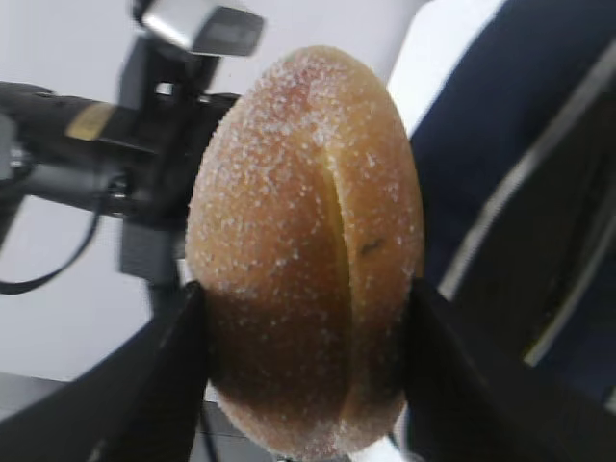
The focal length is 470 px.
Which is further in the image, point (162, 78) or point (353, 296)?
point (162, 78)

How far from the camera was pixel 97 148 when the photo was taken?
0.763 ft

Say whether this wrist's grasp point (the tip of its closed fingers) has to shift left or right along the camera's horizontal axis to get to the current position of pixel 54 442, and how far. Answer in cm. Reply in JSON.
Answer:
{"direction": "left", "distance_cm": 3.0}

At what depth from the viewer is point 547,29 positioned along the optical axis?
17.7 cm

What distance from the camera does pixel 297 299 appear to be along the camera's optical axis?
0.325ft

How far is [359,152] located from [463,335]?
0.041 meters

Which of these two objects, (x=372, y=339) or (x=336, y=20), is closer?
(x=372, y=339)

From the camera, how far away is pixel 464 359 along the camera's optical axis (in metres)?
0.081

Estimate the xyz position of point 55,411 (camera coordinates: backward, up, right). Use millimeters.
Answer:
(-67, -28, -36)

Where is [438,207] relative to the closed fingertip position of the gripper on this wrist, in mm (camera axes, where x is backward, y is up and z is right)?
(-87, 28, 58)

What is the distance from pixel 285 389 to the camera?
10.5 cm

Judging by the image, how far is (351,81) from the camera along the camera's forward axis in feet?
0.349

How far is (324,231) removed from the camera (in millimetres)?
97

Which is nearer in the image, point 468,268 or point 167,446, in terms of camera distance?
point 167,446

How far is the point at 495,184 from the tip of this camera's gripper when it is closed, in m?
0.115

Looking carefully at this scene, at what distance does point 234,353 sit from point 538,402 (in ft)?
0.205

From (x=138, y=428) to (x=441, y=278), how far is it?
16.7 centimetres

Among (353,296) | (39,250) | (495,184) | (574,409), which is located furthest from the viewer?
(39,250)

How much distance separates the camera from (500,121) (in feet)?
0.618

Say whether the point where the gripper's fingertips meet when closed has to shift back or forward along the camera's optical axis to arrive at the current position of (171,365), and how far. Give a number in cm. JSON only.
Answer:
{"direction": "back", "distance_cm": 3.6}

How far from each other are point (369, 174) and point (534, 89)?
0.382 feet

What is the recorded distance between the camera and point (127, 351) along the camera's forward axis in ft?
0.275

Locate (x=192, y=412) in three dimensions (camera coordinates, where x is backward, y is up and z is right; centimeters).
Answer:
(-9.9, -4.2, -2.4)

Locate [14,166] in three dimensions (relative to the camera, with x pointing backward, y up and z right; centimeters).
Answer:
(-23.9, 2.4, -14.8)

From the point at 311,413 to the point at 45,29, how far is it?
0.740m

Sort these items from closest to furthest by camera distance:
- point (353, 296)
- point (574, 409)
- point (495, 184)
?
point (574, 409), point (353, 296), point (495, 184)
